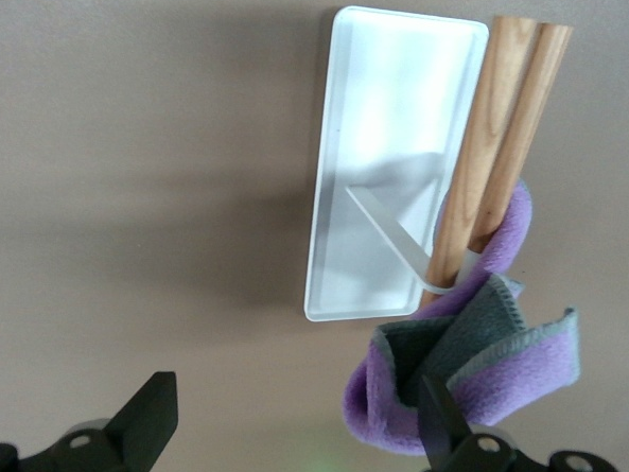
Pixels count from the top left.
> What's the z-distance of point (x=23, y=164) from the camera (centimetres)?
25.9 cm.
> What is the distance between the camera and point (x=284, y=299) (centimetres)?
34.9 cm.
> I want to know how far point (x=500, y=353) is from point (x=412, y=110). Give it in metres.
0.197 m.
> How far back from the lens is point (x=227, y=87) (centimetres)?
26.3 cm.
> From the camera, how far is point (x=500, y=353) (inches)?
5.8 in.
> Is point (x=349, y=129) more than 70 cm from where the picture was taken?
No.
